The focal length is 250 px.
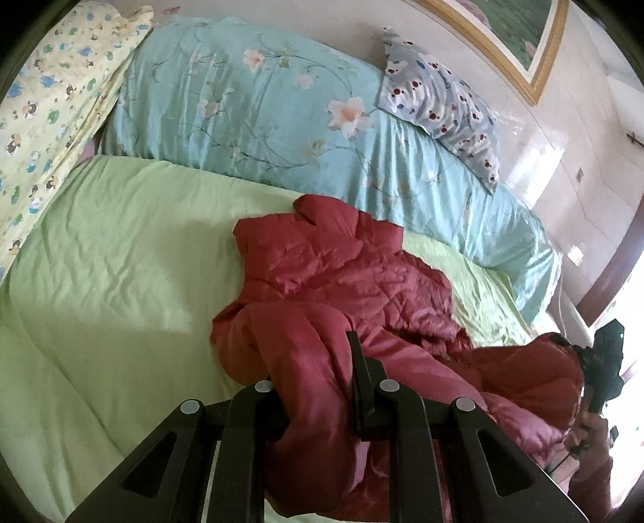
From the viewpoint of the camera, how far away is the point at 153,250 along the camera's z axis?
13.79 inches

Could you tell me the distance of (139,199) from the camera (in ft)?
1.33

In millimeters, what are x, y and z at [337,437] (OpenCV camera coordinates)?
(6, 56, 72)

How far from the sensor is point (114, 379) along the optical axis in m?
0.20

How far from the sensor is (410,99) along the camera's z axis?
1.824ft

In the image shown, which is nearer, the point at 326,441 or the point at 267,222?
the point at 326,441

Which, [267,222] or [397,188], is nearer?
[267,222]

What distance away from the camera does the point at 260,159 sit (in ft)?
1.87

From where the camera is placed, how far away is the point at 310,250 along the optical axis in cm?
37.8

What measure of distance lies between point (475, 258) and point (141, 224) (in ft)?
3.94

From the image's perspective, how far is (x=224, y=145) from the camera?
1.691ft

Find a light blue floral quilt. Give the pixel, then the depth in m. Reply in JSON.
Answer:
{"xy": [262, 109], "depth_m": 0.472}

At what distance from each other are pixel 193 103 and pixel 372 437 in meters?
0.60

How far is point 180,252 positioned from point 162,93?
37.4 cm

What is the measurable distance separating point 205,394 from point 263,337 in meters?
0.20

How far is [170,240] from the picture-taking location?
1.247ft

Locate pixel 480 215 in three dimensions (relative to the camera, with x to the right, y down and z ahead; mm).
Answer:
(662, -230, 880)

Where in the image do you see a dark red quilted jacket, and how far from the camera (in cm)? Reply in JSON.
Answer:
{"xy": [342, 274], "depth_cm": 37.1}
